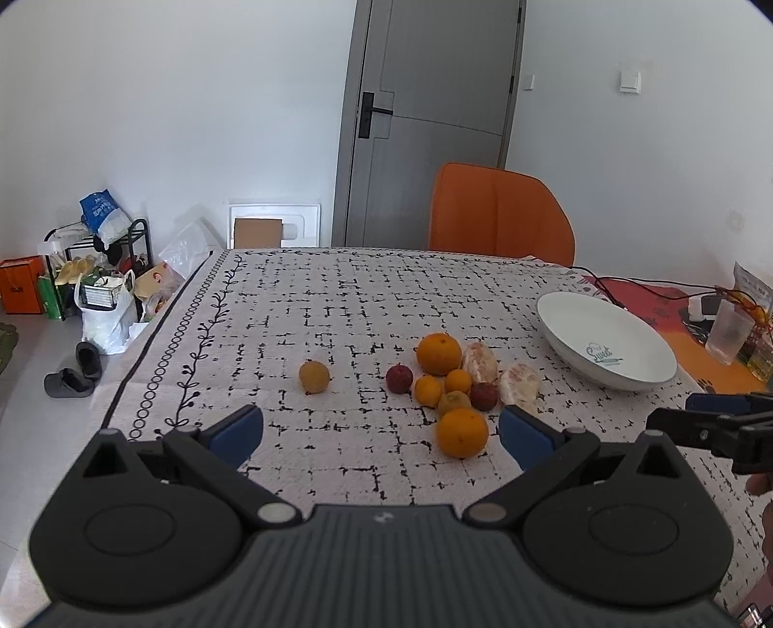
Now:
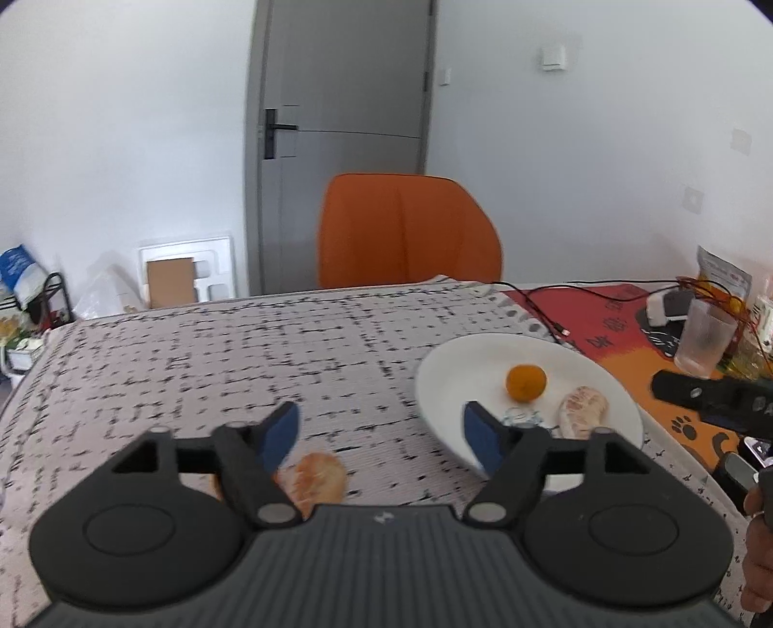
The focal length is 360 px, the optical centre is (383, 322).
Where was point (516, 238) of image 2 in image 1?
[584, 238]
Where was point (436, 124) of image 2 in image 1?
[518, 125]
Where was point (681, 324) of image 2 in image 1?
[713, 321]
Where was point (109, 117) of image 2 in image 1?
[209, 80]
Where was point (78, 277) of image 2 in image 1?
[165, 226]
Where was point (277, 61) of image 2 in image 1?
[376, 48]
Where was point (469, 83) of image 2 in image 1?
[553, 92]
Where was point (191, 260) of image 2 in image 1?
[280, 221]
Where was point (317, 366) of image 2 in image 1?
[459, 299]
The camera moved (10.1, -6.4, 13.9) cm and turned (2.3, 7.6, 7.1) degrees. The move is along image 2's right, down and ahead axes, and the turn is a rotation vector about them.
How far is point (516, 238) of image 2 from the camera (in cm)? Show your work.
Same point in image 1: (584, 238)
Lens distortion: too large to triangulate
Depth ~ 117.3 cm
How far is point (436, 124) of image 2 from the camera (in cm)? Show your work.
Same point in image 1: (518, 125)
Lens distortion: too large to triangulate
Depth ~ 153.6 cm
